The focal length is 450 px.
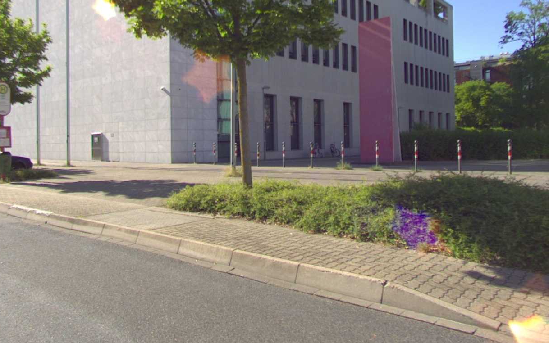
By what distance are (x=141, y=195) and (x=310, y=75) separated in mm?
24521

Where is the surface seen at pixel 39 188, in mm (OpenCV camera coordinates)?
(-7295, 527, 13762)

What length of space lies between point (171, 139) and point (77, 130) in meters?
10.0

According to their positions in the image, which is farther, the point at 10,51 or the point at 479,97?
the point at 479,97

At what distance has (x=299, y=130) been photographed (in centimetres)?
3322

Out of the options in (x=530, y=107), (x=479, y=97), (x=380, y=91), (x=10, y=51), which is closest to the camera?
(x=10, y=51)

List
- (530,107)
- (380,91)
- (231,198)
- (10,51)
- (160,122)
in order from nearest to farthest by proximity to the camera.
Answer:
(231,198) < (10,51) < (380,91) < (160,122) < (530,107)

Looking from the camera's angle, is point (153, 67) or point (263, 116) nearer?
point (153, 67)

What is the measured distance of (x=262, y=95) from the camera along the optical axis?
96.5ft

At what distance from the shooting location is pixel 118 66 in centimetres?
2633

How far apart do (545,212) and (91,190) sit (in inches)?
445

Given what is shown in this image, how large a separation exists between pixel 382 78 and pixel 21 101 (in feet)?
52.8

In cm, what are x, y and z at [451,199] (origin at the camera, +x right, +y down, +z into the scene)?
(232, 34, 606)

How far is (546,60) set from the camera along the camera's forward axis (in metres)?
44.6

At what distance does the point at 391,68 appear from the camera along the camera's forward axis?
22019 mm

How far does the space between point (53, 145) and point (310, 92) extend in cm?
1935

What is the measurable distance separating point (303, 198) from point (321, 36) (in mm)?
2932

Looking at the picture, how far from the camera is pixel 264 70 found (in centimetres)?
2954

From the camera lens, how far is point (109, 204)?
10111 millimetres

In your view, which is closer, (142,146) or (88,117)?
(142,146)

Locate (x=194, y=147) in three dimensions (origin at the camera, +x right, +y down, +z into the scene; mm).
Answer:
(-4494, -1291, 24841)

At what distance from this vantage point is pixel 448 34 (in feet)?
193

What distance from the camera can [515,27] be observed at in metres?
48.2
